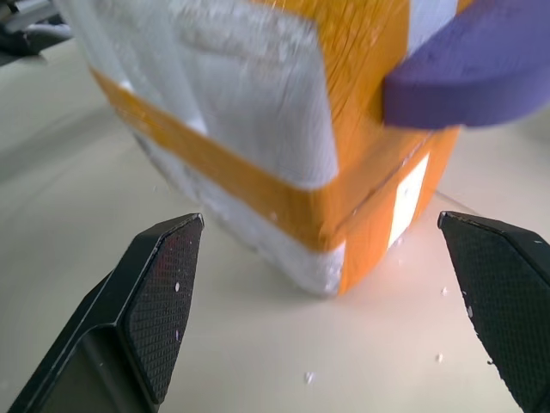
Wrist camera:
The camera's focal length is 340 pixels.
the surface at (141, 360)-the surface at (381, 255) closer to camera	surface at (141, 360)
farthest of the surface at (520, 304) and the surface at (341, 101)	surface at (341, 101)
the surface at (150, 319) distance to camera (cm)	6.6
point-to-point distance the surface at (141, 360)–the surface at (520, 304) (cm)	7.6
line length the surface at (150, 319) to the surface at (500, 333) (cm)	7.5
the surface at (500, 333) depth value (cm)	7.4
